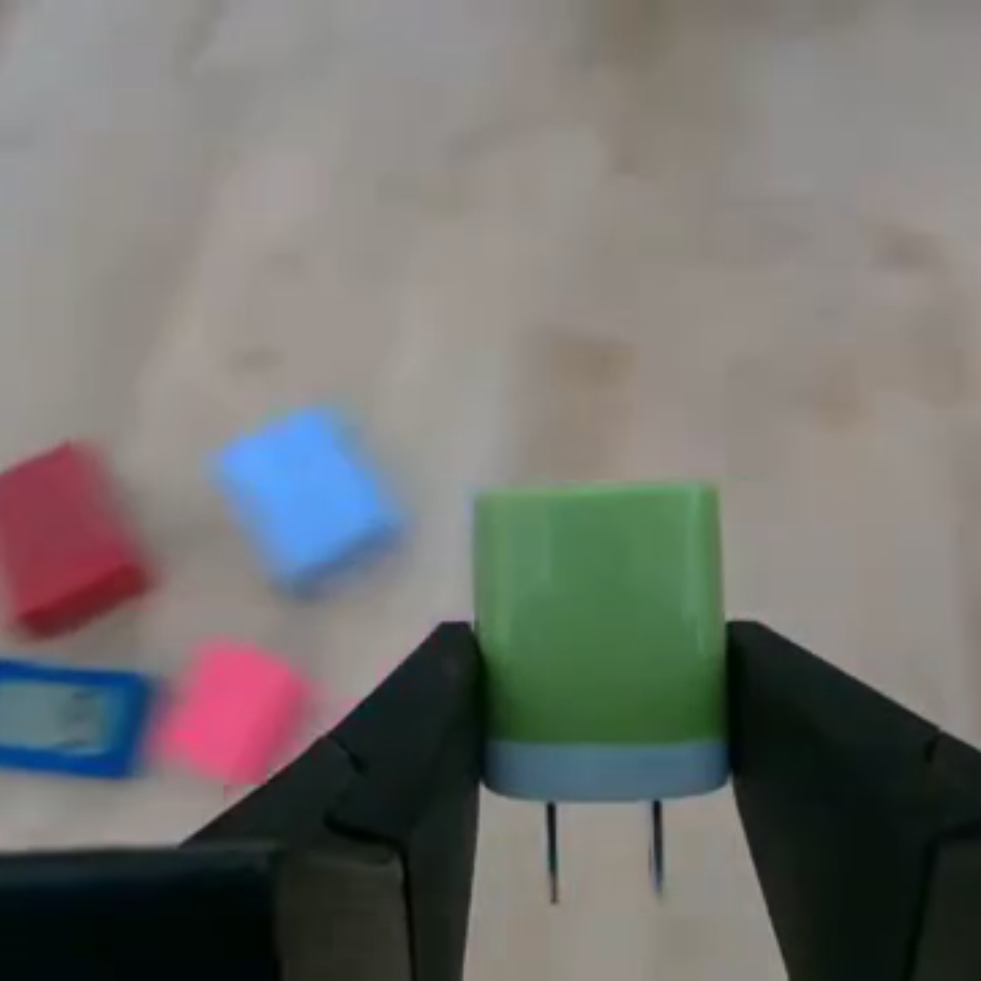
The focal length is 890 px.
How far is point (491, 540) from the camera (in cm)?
9.8
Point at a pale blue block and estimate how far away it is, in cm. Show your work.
Location: (309, 502)
Opposite edges: (246, 532), (365, 460)
Size in pixels = √((365 − 246)² + (532 − 460)²) = 139 px
Physical size ≈ 4.8 cm
Depth = focal length × physical size ÷ size in pixels = 890 × 4.8 ÷ 139 = 30.7 cm
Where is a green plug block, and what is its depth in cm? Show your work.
Location: (600, 598)
Opposite edges: (597, 485), (603, 798)
Size in pixels = √((603 − 597)² + (798 − 485)²) = 313 px
Physical size ≈ 3.3 cm
Depth = focal length × physical size ÷ size in pixels = 890 × 3.3 ÷ 313 = 9.4 cm
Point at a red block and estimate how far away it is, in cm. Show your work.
Location: (66, 570)
Opposite edges: (22, 465), (87, 620)
Size in pixels = √((87 − 22)² + (620 − 465)²) = 168 px
Physical size ≈ 6.0 cm
Depth = focal length × physical size ÷ size in pixels = 890 × 6.0 ÷ 168 = 31.8 cm
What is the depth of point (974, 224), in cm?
38.9
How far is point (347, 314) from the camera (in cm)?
36.6
